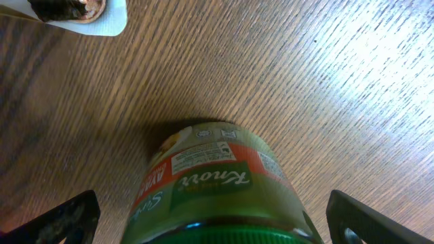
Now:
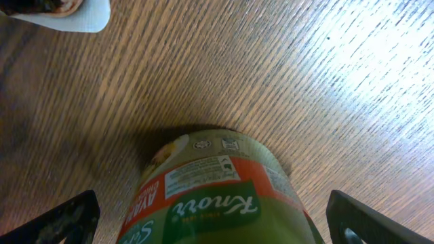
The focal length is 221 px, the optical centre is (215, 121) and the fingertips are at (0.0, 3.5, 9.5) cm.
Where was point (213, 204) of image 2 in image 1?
[213, 177]
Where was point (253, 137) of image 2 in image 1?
[250, 130]
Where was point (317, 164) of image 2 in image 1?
[309, 156]
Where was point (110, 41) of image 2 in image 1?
[124, 43]
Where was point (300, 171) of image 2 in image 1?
[293, 163]
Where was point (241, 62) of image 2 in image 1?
[238, 62]
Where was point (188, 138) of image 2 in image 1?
[192, 129]
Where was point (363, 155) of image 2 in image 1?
[352, 148]
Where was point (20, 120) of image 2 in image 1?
[44, 113]
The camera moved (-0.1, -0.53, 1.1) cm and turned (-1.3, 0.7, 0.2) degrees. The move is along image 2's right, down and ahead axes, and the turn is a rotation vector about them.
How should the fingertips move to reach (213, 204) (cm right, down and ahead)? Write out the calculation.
In image 1: (213, 177)
Lens distortion: small
Without the rotation = (213, 177) rotated by (1.3, -0.7, -0.2) degrees = (211, 172)
Shift in y = 172 - 204 = -32 px
Pixels from centre = 172 - 121 = 51 px
Depth = (focal length · move down - pixels from centre · move ahead) / shift = (221 · (-0.53) - 51 · 1.1) / (-32) = (-117.13 - 56.1) / (-32) = -173.23 / (-32) = 5.4 cm
Right of the camera = (x - centre x) · depth / focal length = (213 - 215) · 5.4 / 221 = 0.0 cm
Down from the camera = (y - centre y) · depth / focal length = (204 - 121) · 5.4 / 221 = 2.0 cm
From the fingertips = (right, down, depth) - fingertips = (0.0, 2.0, 5.4) - (0.0, 3.5, 9.5) = (0.0, -1.5, -4.1) cm
Would closing now pinch that exact spot? no
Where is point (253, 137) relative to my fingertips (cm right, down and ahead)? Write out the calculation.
In image 1: (250, 130)
Lens distortion: small
Without the rotation = (250, 130) rotated by (1.3, -0.7, -0.2) degrees = (247, 125)
Shift in y = 125 - 137 = -12 px
Pixels from centre = 125 - 121 = 4 px
Depth = (focal length · move down - pixels from centre · move ahead) / shift = (221 · (-0.53) - 4 · 1.1) / (-12) = (-117.13 - 4.4) / (-12) = -121.53 / (-12) = 10.1 cm
Right of the camera = (x - centre x) · depth / focal length = (253 - 215) · 10.1 / 221 = 1.7 cm
Down from the camera = (y - centre y) · depth / focal length = (137 - 121) · 10.1 / 221 = 0.7 cm
From the fingertips = (right, down, depth) - fingertips = (1.7, 0.7, 10.1) - (0.0, 3.5, 9.5) = (1.7, -2.8, 0.6) cm
Would closing now pinch that exact spot? no
